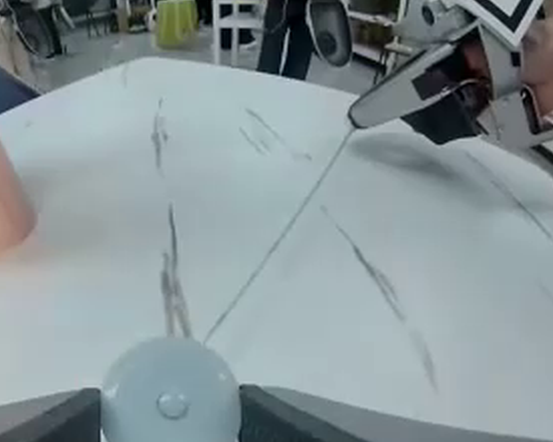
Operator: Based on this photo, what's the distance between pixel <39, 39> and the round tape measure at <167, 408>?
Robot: 306.9 centimeters
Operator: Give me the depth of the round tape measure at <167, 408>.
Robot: 8.1 centimeters
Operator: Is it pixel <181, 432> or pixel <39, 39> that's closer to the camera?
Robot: Pixel <181, 432>
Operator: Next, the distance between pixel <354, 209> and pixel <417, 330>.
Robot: 10.1 centimeters
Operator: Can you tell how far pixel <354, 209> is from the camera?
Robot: 24.2 centimeters
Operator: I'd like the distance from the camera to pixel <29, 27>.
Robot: 172.9 centimeters
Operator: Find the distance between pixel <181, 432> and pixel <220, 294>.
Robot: 8.7 centimeters
